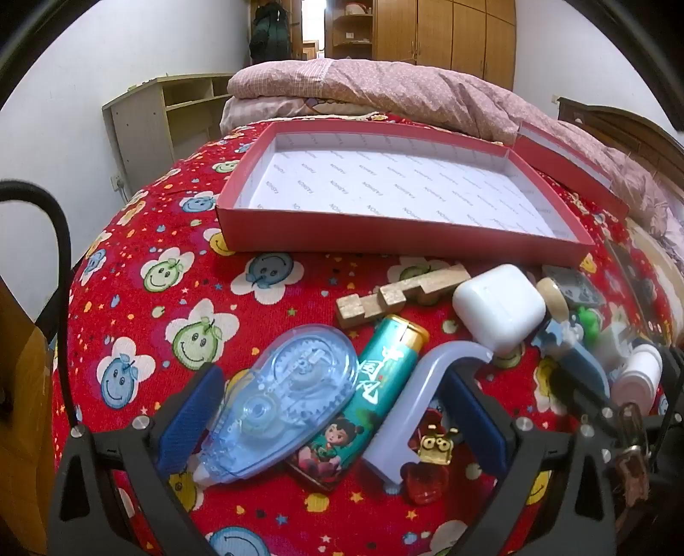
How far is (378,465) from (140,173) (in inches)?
60.55

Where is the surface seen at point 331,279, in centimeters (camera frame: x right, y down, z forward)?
(0.0, -0.7, 14.2)

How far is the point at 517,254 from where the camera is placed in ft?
0.46

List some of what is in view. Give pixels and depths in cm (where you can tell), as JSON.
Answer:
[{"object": "white earbud case", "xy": [498, 308], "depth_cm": 10.7}, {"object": "empty red box", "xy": [240, 223], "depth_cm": 13.2}, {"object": "clear blue correction tape", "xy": [282, 406]}, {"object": "lilac hook", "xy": [419, 402], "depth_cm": 8.7}, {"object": "teal lighter", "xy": [372, 394], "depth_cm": 9.5}]

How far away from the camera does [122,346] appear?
4.30 inches

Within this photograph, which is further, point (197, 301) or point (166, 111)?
point (166, 111)

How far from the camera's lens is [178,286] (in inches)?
5.42

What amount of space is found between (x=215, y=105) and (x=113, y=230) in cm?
200.5

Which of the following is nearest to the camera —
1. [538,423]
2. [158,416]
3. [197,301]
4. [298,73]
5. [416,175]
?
[158,416]

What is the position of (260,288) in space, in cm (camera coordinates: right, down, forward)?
(-3.9, -0.2, 13.8)

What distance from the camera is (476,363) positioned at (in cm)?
9.9

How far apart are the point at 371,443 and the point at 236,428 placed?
0.05 meters

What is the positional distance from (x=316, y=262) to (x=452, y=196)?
0.14 meters

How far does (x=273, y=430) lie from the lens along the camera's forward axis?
0.277 feet

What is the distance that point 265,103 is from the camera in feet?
2.01

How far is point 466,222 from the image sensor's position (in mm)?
177

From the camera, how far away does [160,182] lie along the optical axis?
0.749ft

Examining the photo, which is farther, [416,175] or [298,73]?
[298,73]
